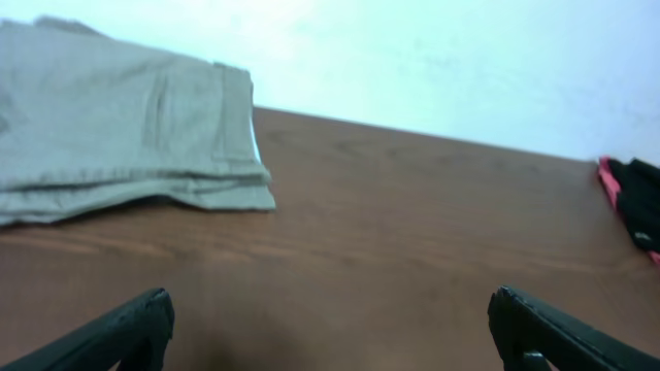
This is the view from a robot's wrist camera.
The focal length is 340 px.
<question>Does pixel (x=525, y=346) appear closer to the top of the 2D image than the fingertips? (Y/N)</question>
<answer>N</answer>
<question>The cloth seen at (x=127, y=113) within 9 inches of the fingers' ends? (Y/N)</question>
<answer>N</answer>
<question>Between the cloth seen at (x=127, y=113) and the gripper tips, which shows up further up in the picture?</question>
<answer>the cloth seen at (x=127, y=113)</answer>
